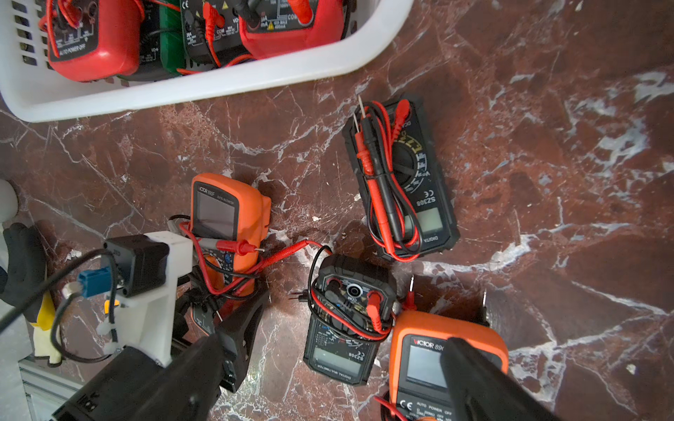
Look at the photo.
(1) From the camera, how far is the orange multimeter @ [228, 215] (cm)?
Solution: 21.2 cm.
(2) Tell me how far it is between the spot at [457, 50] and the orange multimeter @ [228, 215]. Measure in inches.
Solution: 9.0 in or so.
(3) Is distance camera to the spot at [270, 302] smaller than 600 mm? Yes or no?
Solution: Yes.
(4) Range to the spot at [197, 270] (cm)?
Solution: 22.9 cm from the camera.
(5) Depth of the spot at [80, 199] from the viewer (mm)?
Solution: 366 mm.
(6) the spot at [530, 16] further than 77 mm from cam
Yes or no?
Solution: Yes.
